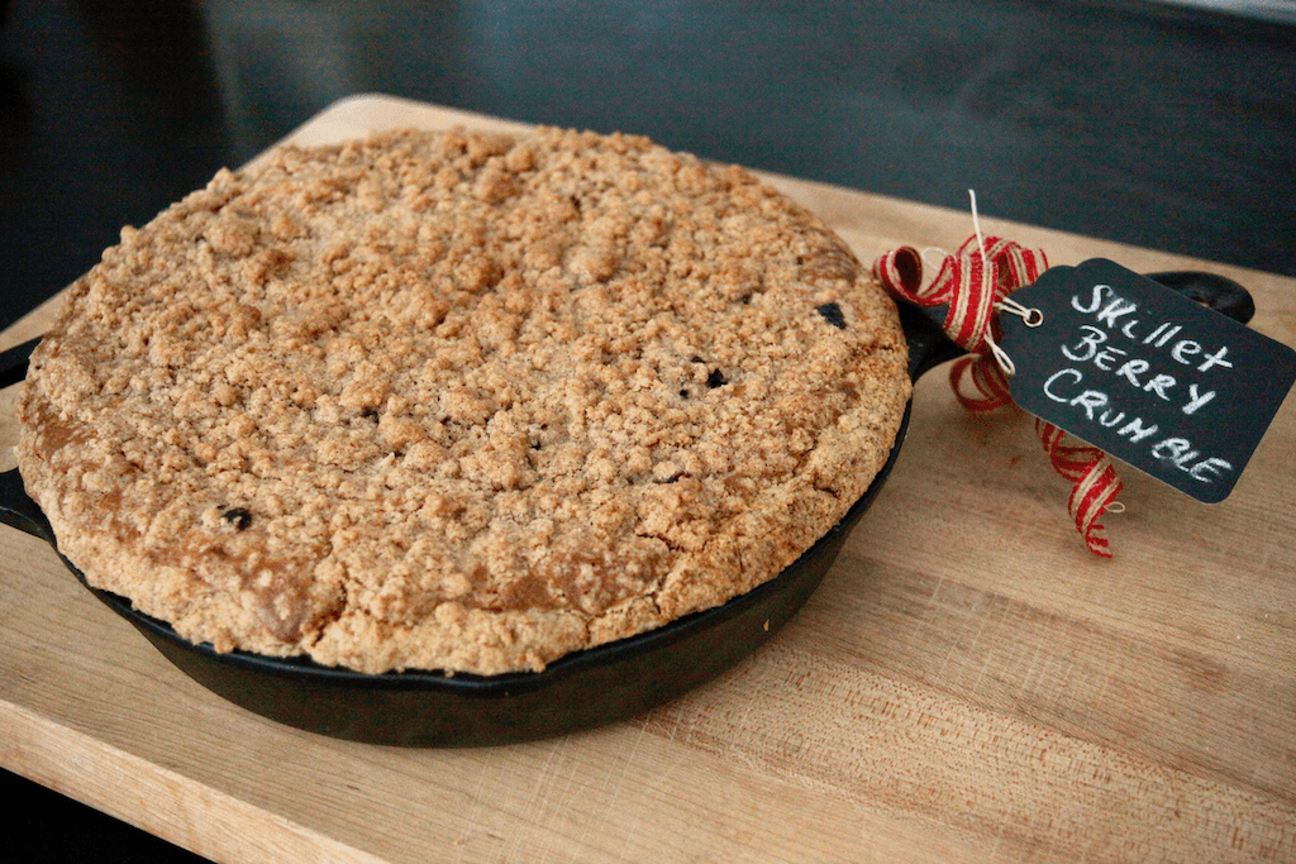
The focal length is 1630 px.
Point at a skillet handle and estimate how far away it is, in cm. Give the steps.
Pixel: (1175, 280)
Edges: (908, 339), (1244, 287)
Size in the image = sqrt((1244 - 908)^2 + (339 - 287)^2) = 340 px
Physical size ≈ 11.7 cm
Depth = focal length * physical size / size in the image = 1630 * 11.7 / 340 = 56.1 cm
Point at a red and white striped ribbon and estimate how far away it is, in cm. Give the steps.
Pixel: (982, 367)
Edges: (913, 248), (1110, 555)
Size in the image = sqrt((1110 - 913)^2 + (555 - 248)^2) = 365 px
Physical size ≈ 12.6 cm
Depth = focal length * physical size / size in the image = 1630 * 12.6 / 365 = 56.3 cm
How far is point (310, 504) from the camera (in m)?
0.47
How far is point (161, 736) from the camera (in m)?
0.49
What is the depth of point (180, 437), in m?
0.48
